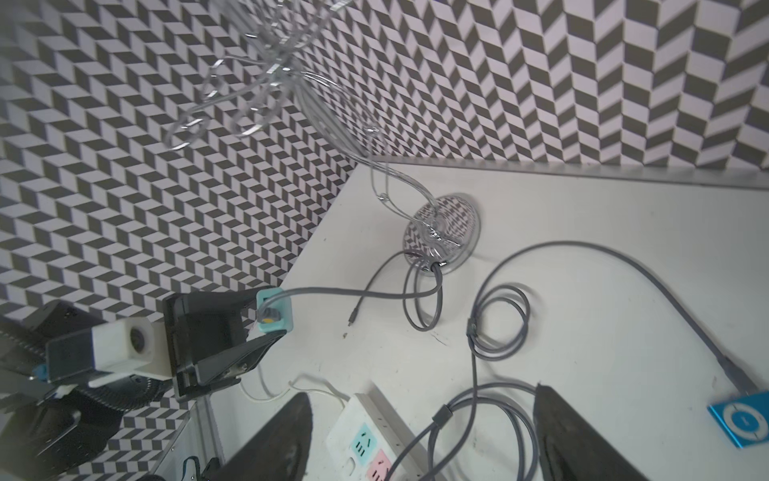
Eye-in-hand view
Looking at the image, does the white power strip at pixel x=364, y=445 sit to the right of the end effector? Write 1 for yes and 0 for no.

0

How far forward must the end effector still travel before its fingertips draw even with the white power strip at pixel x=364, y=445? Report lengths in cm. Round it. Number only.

14

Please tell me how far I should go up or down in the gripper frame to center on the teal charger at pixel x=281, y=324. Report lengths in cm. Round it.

10 down

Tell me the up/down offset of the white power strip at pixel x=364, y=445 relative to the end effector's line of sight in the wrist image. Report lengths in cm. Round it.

28 down

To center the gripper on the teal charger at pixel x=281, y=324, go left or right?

left

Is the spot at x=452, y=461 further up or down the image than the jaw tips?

down

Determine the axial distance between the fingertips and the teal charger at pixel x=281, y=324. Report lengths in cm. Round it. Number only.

15

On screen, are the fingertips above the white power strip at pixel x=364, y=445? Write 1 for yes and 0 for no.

1

